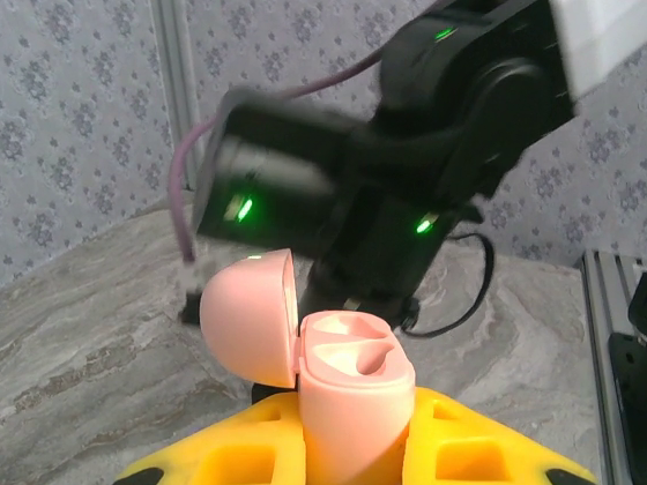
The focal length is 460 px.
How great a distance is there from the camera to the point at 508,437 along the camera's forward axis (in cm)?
6.8

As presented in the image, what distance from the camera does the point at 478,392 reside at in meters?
0.44

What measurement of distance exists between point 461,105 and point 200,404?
36.9cm

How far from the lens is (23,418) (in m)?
0.42

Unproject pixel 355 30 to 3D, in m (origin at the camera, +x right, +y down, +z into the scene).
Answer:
(0.049, -0.321, 0.690)

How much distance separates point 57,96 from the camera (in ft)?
2.13

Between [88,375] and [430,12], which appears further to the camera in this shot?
[88,375]

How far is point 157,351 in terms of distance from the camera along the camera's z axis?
493mm

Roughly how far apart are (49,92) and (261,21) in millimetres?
332

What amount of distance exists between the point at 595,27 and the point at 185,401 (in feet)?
1.39

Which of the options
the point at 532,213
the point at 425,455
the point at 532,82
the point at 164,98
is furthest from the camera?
the point at 164,98

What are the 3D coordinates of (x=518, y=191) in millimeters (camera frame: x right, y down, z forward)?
(304, -80, 694)

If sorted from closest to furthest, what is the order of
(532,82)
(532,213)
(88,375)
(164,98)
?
1. (532,82)
2. (88,375)
3. (532,213)
4. (164,98)

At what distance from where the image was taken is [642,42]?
0.637 feet

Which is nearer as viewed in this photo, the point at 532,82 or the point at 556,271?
the point at 532,82

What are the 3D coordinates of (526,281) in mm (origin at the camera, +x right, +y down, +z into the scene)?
(280, 53, 610)

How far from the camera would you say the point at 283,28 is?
733 mm

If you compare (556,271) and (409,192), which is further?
(556,271)

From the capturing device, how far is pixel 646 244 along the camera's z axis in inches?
25.56

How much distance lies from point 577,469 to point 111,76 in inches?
32.08

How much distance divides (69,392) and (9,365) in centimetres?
8.6

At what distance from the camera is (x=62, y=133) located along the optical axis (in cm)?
66.9

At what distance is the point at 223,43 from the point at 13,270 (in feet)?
1.58
